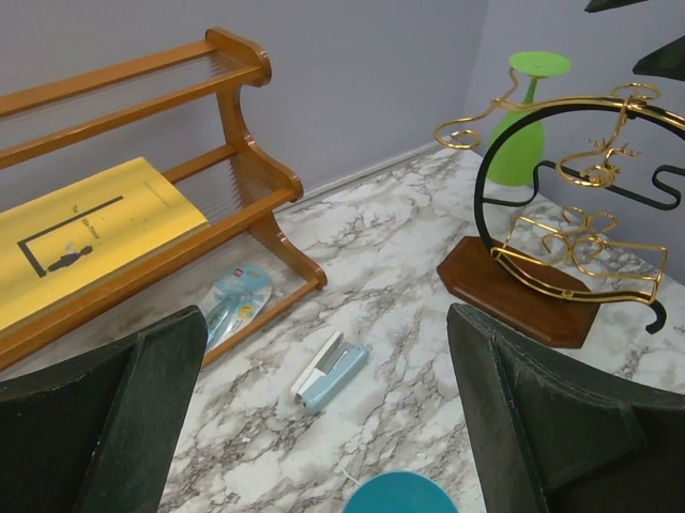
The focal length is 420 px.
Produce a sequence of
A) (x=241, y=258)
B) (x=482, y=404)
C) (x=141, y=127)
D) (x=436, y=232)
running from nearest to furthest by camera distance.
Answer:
(x=482, y=404) < (x=141, y=127) < (x=241, y=258) < (x=436, y=232)

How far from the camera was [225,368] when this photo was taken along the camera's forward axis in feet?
1.690

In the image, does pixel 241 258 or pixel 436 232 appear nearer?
pixel 241 258

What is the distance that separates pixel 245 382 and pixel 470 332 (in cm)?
42.9

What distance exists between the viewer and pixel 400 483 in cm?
29.0

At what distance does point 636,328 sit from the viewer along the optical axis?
1.871ft

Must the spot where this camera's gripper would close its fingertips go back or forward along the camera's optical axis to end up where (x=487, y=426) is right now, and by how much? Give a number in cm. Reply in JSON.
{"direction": "back", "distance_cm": 3.8}

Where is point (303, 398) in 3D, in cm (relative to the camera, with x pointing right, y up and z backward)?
(-4.8, -15.1, -46.6)

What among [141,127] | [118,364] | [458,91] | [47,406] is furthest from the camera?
[458,91]

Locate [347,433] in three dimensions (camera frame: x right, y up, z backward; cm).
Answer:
(0.1, -19.1, -46.5)

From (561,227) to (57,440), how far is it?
0.766 m

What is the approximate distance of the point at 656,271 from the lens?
644mm

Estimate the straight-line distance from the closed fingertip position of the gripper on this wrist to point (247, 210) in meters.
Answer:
0.351

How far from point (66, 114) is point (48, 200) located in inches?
5.23

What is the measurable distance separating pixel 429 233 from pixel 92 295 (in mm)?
485

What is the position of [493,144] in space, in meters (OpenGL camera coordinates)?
(0.180, 0.143, -0.510)

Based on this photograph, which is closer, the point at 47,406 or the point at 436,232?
the point at 47,406

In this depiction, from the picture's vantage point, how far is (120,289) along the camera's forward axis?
1.302ft

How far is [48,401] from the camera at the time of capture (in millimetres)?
70

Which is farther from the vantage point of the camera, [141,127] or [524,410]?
[141,127]

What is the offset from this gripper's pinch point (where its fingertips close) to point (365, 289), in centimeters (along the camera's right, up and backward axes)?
(3.5, -2.0, -45.7)

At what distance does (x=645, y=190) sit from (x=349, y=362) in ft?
1.814

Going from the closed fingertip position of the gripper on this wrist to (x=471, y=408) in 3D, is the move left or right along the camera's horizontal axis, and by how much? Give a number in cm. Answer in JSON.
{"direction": "right", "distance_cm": 4.4}

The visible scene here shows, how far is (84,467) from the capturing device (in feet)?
0.260

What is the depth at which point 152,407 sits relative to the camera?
0.107m

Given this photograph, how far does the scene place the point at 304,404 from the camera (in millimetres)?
472

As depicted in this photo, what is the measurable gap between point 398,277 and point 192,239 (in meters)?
0.304
